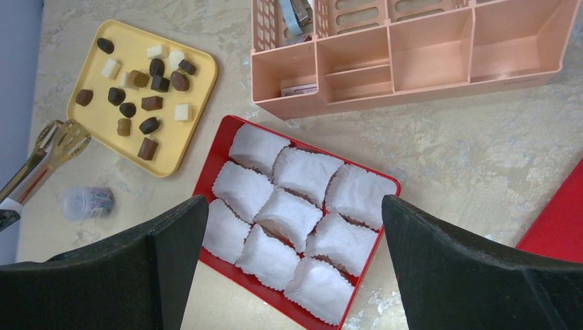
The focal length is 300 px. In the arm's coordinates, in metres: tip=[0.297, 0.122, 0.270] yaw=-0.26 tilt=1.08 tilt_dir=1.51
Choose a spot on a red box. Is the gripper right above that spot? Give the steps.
Red box: pixel (217, 157)
Going straight down, the gripper lands at: (364, 208)
Offset right in the image ~ -0.200 m
Offset up in the image ~ 0.073 m
Image right, in the arm's axes = (cos(yaw), sin(yaw)) = (cos(-0.26), sin(-0.26)) = (0.966, -0.257)
Image up, in the arm's axes = (-sin(yaw), cos(yaw)) = (0.257, 0.966)
Move = offset right * image right + offset up * image up = -0.200 * (0.966, -0.257) + 0.073 * (0.257, 0.966) = (-0.174, 0.122) m
New position = tip + move = (0.297, 0.122) + (-0.174, 0.122) = (0.123, 0.244) m
Length of the move = sqrt((-0.174)**2 + 0.122**2) = 0.213 m
Lined up (within 0.02 m)? 0.213 >= 0.02, so no
